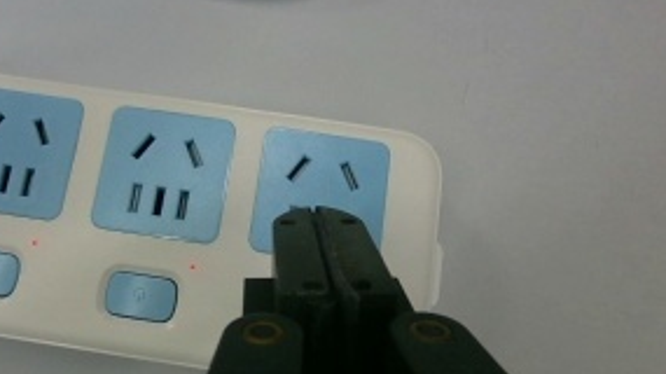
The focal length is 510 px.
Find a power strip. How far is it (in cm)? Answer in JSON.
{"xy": [45, 211], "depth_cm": 13.4}
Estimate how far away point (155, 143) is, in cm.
13.7
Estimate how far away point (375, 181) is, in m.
0.14
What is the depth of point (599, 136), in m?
0.17
